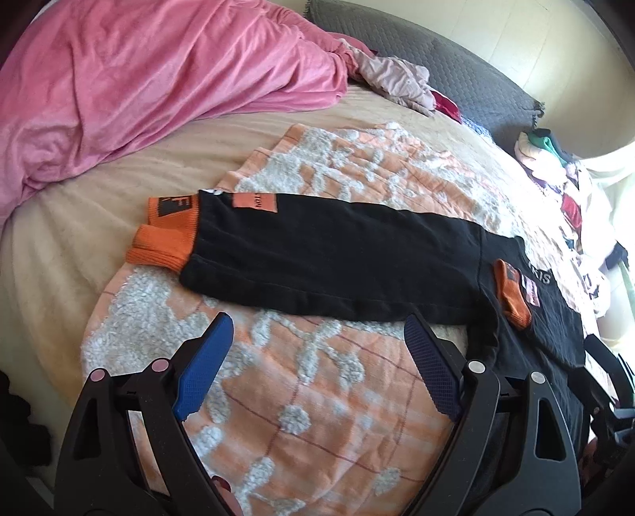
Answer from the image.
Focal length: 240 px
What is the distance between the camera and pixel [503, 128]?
133.6 cm
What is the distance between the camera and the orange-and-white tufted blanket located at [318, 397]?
12.8 cm
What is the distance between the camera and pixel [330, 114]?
49.6 cm
